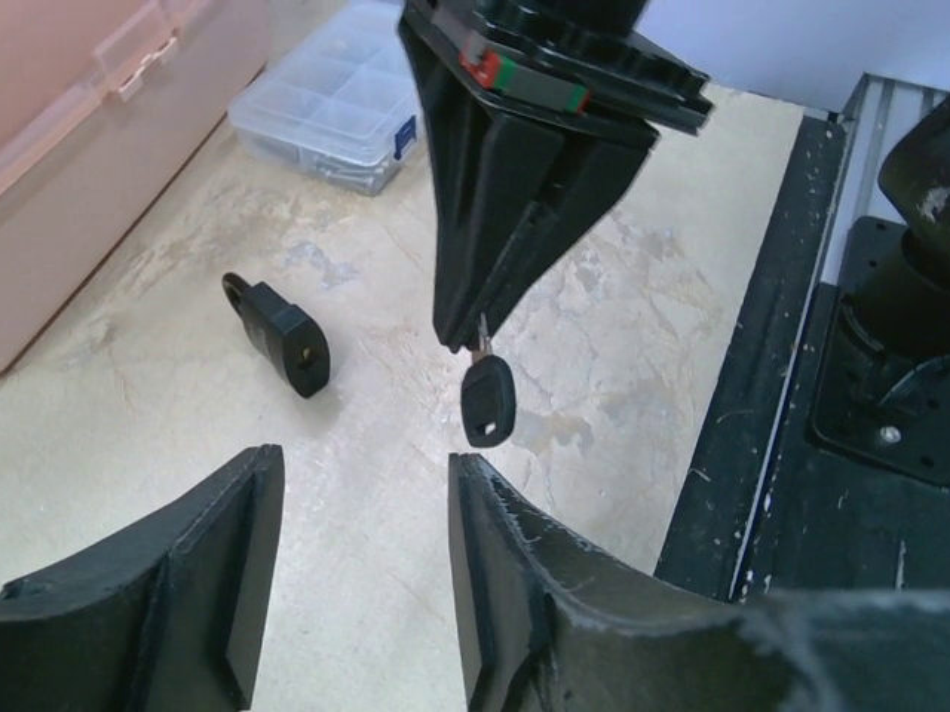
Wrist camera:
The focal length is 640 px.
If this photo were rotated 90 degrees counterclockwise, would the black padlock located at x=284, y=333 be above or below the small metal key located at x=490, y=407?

below

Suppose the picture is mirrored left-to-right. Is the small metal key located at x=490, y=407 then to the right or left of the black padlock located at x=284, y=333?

left

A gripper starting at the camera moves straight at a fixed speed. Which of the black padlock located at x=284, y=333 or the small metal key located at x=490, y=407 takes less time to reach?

the small metal key

